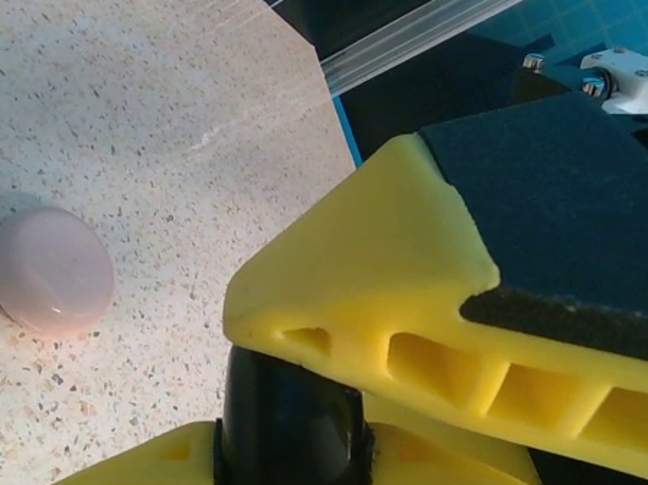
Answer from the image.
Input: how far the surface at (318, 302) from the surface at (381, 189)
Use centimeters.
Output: 1.8 cm
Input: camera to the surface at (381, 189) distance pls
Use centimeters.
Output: 7.7 cm
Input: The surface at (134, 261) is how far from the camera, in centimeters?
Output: 26.2 cm
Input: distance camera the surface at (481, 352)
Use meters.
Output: 0.066 m
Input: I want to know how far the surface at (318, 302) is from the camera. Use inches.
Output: 2.8 in
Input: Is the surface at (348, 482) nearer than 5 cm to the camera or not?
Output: No
